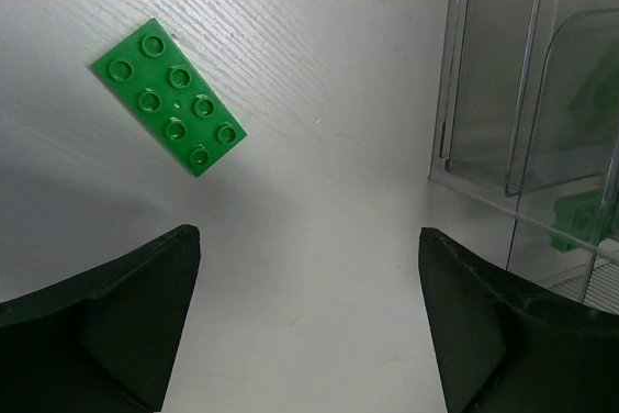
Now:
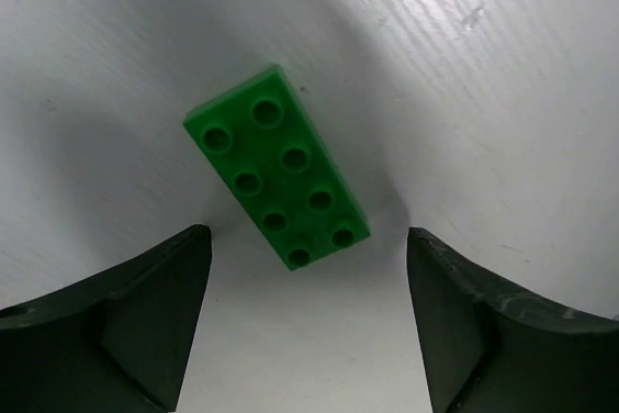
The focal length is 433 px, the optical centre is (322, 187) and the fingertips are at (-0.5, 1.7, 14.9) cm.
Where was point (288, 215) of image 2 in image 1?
[184, 123]
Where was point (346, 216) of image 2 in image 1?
[226, 119]
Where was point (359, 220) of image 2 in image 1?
[236, 121]
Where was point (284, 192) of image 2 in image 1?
[177, 106]
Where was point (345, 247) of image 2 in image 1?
[231, 143]
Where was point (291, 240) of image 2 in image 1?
[190, 146]
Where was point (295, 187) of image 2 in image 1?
[184, 101]
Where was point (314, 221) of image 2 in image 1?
[204, 127]
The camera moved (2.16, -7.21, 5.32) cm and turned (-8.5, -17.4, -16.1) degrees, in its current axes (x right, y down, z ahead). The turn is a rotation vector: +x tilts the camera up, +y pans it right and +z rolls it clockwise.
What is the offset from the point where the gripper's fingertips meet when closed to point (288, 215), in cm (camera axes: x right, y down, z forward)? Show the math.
Same point in image 1: (184, 123)
Lens distortion: small
Without the rotation = (184, 123) rotated by (8.5, 17.4, 16.1) degrees = (348, 42)
Shift in y = 42 - 215 = -173 px
Pixels from centre = 42 - 187 = -145 px
Depth = (focal length * move down - pixels from centre * move ahead) / shift = (433 * (-7.21) - (-145) * 5.32) / (-173) = (-3121.93 - (-771.4)) / (-173) = -2350.53 / (-173) = 13.6 cm
Right of the camera = (x - centre x) * depth / focal length = (288 - 322) * 13.6 / 433 = -1.1 cm
Down from the camera = (y - centre y) * depth / focal length = (215 - 187) * 13.6 / 433 = 0.9 cm
Offset = (right, down, depth) - fingertips = (-1.1, 0.9, 13.6) - (-0.5, 1.7, 14.9) = (-0.6, -0.8, -1.3) cm
Would the fingertips close on that exact spot? maybe
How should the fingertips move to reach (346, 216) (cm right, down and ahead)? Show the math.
Same point in image 1: (226, 119)
Lens distortion: small
Without the rotation = (226, 119) rotated by (8.5, 17.4, 16.1) degrees = (389, 47)
Shift in y = 47 - 216 = -169 px
Pixels from centre = 47 - 187 = -140 px
Depth = (focal length * move down - pixels from centre * move ahead) / shift = (433 * (-7.21) - (-140) * 5.32) / (-169) = (-3121.93 - (-744.8)) / (-169) = -2377.13 / (-169) = 14.1 cm
Right of the camera = (x - centre x) * depth / focal length = (346 - 322) * 14.1 / 433 = 0.8 cm
Down from the camera = (y - centre y) * depth / focal length = (216 - 187) * 14.1 / 433 = 0.9 cm
Offset = (right, down, depth) - fingertips = (0.8, 0.9, 14.1) - (-0.5, 1.7, 14.9) = (1.3, -0.8, -0.8) cm
Would the fingertips close on that exact spot? maybe
